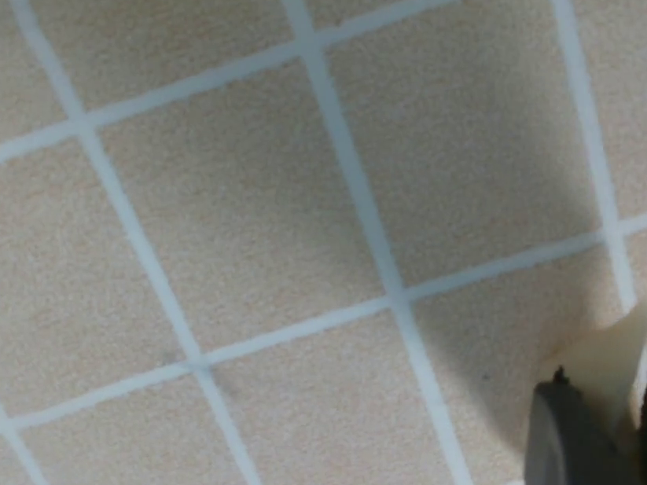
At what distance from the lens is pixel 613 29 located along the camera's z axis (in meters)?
0.117

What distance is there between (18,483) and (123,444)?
0.023 metres

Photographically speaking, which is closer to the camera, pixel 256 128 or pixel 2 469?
pixel 256 128

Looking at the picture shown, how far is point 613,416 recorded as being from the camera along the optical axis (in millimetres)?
126

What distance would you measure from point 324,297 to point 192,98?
42mm

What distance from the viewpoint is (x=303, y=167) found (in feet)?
0.402

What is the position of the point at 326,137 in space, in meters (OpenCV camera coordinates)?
(0.001, -0.018, 0.121)

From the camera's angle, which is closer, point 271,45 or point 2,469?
point 271,45

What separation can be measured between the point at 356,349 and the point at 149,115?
2.20 inches

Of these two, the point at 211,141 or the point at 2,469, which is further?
the point at 2,469

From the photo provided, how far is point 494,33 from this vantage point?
116mm

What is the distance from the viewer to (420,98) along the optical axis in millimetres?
119

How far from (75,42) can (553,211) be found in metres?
0.085

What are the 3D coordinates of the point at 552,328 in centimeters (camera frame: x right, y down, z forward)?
(4.3, 1.6, 13.3)

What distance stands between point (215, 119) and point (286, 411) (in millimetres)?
57

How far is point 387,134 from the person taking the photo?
121mm

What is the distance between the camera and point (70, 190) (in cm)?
12.3

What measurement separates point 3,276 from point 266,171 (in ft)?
0.167

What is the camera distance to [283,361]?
13.4cm

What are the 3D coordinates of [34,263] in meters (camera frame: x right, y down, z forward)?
(-0.051, 0.004, 0.128)

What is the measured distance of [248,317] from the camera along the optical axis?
0.131 m
